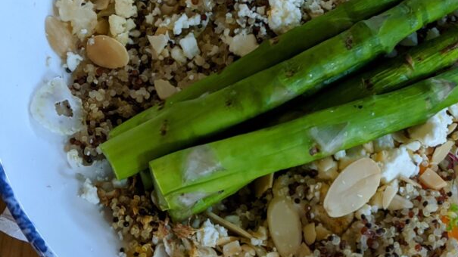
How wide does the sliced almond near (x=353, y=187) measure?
0.5 inches.
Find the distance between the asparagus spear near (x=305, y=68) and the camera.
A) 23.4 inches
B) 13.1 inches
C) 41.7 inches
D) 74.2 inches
B)
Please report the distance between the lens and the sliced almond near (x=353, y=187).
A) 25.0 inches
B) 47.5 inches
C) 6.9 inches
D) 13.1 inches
D)
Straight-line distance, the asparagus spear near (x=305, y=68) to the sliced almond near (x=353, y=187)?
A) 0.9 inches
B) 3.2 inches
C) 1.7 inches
C)
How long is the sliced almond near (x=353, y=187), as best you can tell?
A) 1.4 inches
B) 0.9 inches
B)
